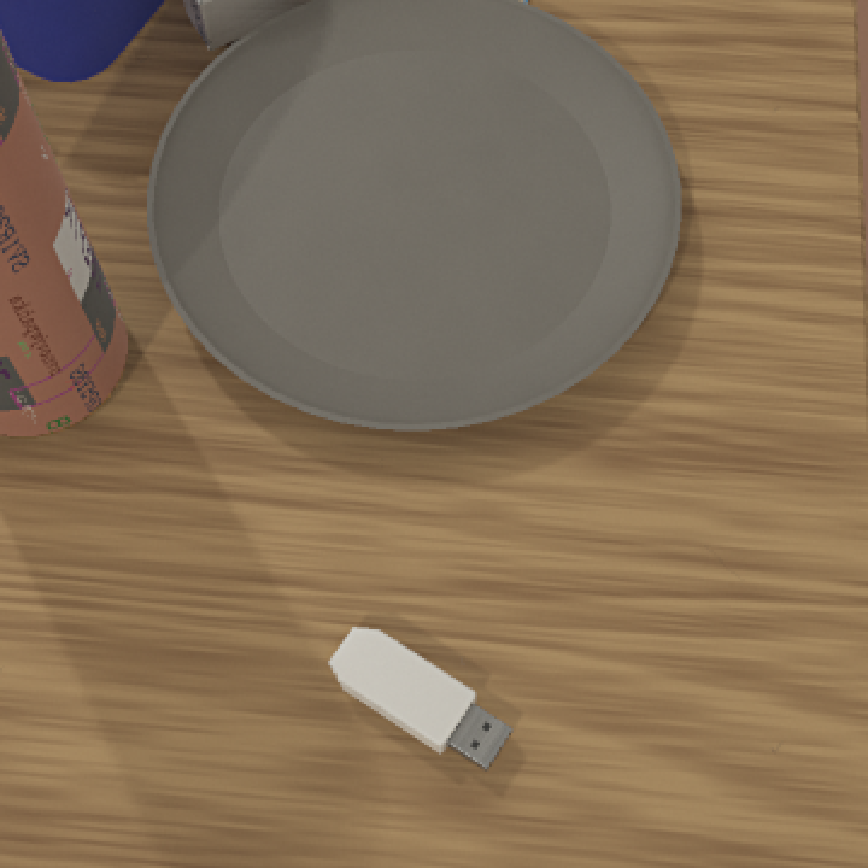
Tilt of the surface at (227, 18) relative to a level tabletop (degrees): 90°
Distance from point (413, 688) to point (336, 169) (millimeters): 162 mm
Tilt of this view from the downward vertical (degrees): 25°
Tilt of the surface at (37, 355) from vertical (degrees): 0°
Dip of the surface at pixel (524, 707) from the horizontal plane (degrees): 0°
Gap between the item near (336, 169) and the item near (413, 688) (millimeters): 54 mm
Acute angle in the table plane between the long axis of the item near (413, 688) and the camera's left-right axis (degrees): 34°
